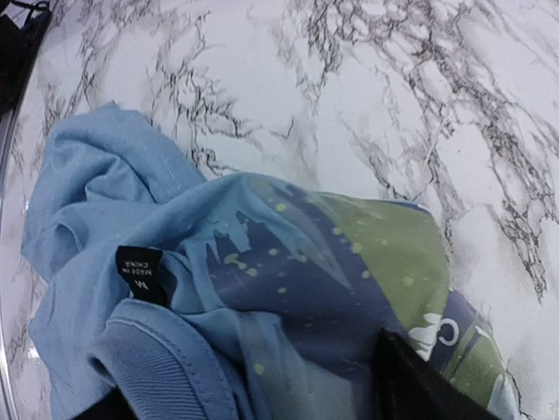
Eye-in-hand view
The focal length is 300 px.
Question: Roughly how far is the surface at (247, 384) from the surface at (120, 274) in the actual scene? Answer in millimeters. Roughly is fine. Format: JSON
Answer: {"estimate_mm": 49}

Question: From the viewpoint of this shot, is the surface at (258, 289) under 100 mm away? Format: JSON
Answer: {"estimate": true}

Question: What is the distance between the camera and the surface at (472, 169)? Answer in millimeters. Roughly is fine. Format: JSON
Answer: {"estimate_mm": 158}

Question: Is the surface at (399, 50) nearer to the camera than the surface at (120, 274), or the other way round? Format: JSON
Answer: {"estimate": "surface at (120, 274)"}

